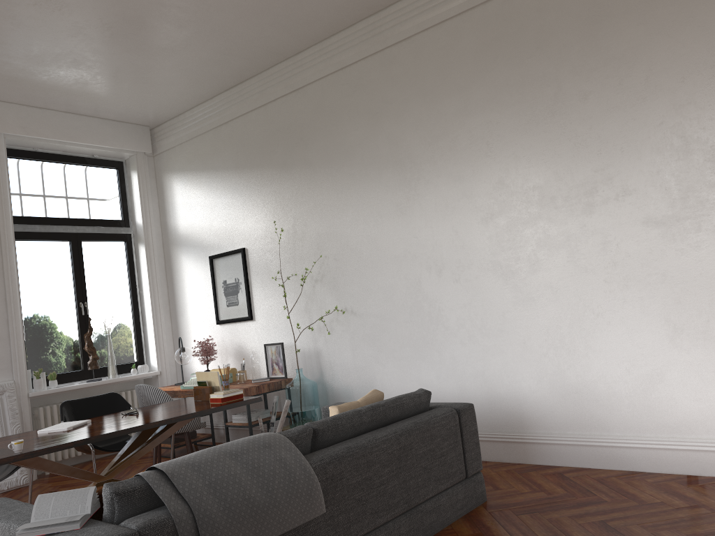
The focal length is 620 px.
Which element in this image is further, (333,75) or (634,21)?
(333,75)

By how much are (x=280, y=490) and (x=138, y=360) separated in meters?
5.60

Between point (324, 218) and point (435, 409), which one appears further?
point (324, 218)

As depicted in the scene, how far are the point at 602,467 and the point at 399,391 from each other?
1839mm

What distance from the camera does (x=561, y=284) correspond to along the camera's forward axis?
15.2 ft

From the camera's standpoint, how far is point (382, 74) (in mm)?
5604

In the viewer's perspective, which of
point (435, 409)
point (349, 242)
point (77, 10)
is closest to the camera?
point (435, 409)

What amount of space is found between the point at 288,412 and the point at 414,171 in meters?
2.59

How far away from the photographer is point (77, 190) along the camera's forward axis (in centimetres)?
748

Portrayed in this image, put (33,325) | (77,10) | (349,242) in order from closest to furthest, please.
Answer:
(77,10) → (349,242) → (33,325)

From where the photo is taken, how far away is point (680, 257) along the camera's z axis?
409cm

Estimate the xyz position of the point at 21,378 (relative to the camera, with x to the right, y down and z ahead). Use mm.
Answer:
(-3503, 1012, 6451)

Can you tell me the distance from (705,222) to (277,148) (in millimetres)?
4125

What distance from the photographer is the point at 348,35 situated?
5.81 metres

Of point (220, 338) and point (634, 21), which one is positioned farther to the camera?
point (220, 338)

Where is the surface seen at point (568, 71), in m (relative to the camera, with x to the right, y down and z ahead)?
(1.54, -1.54, 4.52)

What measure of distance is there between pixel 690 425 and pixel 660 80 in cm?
230

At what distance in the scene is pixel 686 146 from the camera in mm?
4043

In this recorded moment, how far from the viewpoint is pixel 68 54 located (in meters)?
5.68

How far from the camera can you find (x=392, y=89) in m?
5.54

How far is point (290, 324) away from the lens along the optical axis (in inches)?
256

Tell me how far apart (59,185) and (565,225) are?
19.1 feet

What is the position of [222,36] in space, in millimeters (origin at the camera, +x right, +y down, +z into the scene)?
(-1243, -2254, 5695)
